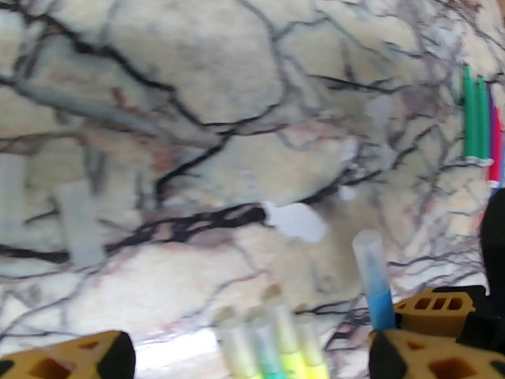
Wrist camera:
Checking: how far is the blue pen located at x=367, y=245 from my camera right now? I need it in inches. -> Approx. 6.9 inches.
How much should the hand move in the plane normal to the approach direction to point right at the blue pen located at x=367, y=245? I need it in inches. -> Right 2.6 inches, then down 1.2 inches.
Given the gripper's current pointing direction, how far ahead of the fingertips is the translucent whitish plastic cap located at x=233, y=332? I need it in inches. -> Approx. 2.3 inches.
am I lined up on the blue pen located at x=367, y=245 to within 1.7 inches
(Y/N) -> N.
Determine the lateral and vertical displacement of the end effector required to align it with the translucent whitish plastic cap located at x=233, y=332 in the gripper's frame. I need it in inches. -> Left 0.1 inches, then down 2.9 inches.
